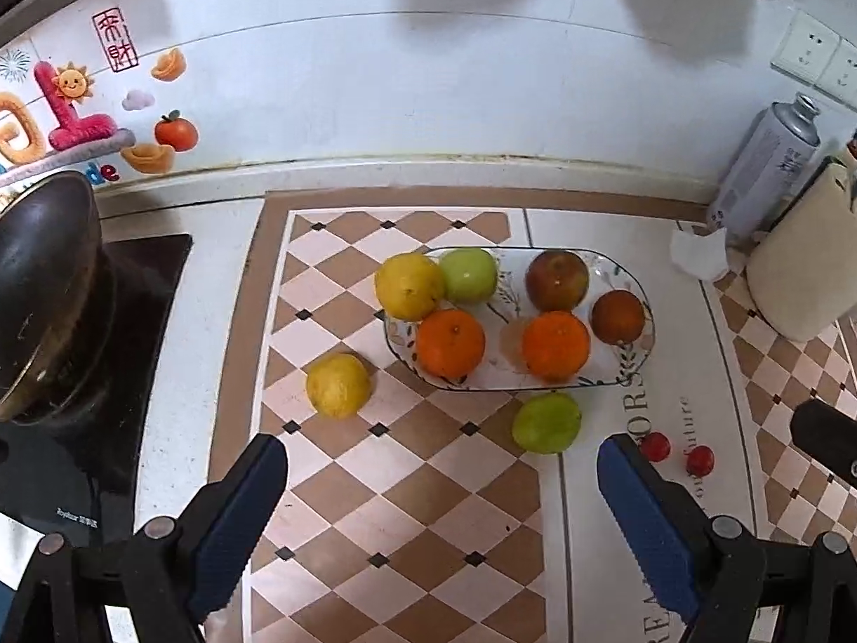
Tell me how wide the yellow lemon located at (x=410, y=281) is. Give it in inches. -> 2.4 inches.
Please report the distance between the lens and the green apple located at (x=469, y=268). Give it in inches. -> 15.8 inches.
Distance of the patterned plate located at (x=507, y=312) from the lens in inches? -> 17.2 inches.
